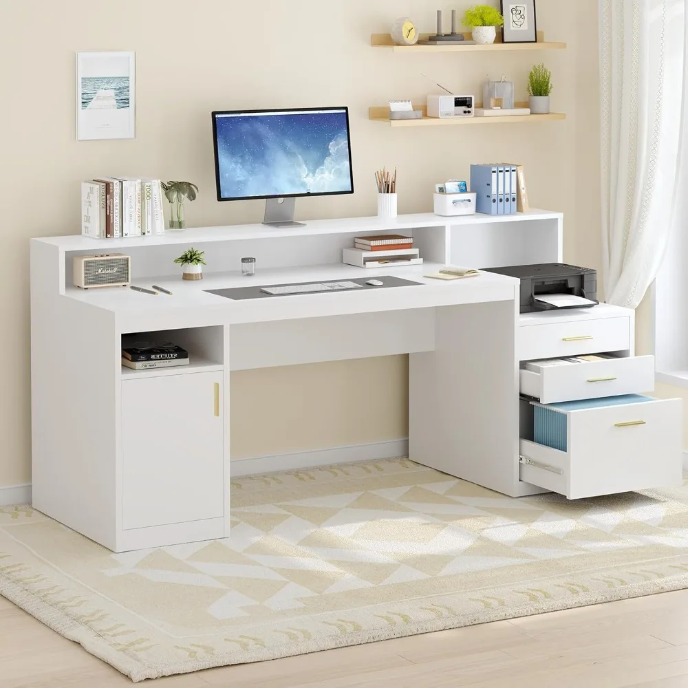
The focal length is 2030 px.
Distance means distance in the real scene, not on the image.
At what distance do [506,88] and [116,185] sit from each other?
1.79m

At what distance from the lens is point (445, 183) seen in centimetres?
738

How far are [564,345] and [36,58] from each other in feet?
6.45

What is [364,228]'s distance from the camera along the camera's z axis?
693cm

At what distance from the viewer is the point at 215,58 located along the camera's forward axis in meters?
6.85

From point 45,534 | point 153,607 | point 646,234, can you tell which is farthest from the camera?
point 646,234

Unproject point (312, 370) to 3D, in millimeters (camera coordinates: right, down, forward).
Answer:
(-116, 96, 7391)

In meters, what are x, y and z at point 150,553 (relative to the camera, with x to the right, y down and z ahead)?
(-0.56, 0.61, 5.88)

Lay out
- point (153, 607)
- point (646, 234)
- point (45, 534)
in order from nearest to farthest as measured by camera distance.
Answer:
point (153, 607)
point (45, 534)
point (646, 234)

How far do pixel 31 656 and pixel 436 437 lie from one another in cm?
284

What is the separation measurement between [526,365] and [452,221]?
700mm

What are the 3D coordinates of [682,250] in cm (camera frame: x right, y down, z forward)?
(127, -35, 764)

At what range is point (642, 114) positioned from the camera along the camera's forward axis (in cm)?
721

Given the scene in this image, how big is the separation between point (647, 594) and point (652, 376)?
60.4 inches

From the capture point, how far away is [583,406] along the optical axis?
6538 millimetres

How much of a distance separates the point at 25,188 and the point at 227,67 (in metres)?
0.86

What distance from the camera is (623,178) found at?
7366mm

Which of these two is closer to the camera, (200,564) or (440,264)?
(200,564)

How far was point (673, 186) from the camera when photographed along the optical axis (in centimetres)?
727

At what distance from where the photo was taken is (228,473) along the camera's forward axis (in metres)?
6.09

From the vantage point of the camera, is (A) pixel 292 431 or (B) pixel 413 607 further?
(A) pixel 292 431

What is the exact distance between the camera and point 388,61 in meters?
7.34
